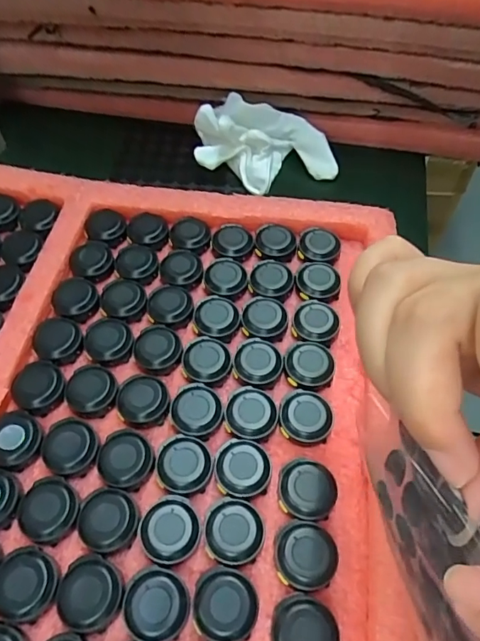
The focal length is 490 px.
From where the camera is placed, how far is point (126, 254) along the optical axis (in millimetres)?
333

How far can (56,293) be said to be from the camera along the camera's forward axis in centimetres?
31.8

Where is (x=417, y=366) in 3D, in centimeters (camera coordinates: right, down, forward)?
(4.7, 1.2, 13.0)

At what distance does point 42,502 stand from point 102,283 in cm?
14.4

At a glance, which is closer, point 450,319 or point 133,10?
point 450,319

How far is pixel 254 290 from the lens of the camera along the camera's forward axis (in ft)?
1.061

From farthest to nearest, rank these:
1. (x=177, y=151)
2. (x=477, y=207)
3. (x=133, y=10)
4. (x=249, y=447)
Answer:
(x=477, y=207), (x=177, y=151), (x=133, y=10), (x=249, y=447)

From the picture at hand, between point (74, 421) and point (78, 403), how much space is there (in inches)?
0.42

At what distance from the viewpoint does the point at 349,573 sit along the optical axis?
0.237m

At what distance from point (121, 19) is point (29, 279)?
21.0 centimetres

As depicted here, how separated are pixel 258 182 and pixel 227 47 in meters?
0.103

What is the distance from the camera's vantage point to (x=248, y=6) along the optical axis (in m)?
0.338

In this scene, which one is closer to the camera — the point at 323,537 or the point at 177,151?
the point at 323,537

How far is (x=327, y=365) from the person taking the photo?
28.5 centimetres

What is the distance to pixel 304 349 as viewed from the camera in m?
0.293

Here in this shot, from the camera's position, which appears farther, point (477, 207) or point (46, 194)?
point (477, 207)

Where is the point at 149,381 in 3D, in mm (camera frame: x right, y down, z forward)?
(-52, 35, 281)

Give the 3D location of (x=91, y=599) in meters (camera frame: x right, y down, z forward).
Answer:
(-0.067, 0.125, 0.220)

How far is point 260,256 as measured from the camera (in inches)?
13.58

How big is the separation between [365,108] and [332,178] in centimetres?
6.4

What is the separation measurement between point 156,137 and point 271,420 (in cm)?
30.1

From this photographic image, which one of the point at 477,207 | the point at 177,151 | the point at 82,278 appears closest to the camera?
the point at 82,278

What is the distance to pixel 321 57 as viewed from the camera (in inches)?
14.54
